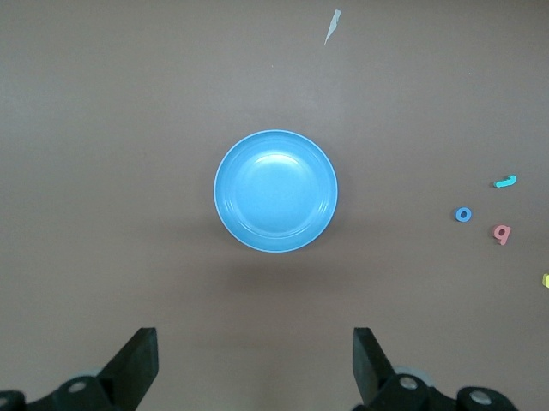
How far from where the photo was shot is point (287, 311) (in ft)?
1.93

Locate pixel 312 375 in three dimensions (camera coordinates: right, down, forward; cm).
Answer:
(6.5, 30.6, 60.9)

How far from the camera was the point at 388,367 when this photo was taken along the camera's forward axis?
0.378 ft

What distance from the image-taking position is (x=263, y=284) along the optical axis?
1.911 feet

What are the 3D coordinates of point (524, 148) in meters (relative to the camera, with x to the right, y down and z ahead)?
(0.403, -0.099, 0.537)

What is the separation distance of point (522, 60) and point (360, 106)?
0.851 ft

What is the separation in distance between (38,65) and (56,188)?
7.89 inches

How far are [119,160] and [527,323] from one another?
0.76m

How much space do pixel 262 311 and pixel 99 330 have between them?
301 millimetres

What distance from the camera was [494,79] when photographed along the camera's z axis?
52.1 centimetres

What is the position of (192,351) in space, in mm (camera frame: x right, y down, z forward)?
(-155, 261, 606)

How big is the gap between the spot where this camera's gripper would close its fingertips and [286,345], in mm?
474

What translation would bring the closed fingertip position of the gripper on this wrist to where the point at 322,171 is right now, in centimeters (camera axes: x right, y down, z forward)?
(8.4, -12.3, 37.2)

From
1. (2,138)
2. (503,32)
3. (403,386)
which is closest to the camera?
(403,386)

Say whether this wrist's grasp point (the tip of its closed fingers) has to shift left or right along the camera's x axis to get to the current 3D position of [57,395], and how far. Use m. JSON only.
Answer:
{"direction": "left", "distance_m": 0.056}

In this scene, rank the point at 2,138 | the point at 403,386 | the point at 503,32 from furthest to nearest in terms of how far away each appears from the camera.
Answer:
1. the point at 2,138
2. the point at 503,32
3. the point at 403,386

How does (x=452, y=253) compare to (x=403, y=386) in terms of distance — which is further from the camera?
(x=452, y=253)

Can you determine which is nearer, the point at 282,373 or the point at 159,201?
the point at 159,201

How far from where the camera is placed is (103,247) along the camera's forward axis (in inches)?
22.79

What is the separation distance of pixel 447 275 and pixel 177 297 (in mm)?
474

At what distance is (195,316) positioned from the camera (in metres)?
0.59

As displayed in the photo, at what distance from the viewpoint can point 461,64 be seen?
1.701 feet

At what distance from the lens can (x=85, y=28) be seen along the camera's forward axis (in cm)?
52.2

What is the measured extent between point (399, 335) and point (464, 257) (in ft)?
0.58

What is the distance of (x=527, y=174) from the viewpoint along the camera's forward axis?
543 mm

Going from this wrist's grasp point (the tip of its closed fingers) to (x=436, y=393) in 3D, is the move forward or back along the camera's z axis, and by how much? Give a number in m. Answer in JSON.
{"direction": "back", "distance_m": 0.059}

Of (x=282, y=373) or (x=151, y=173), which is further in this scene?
(x=282, y=373)
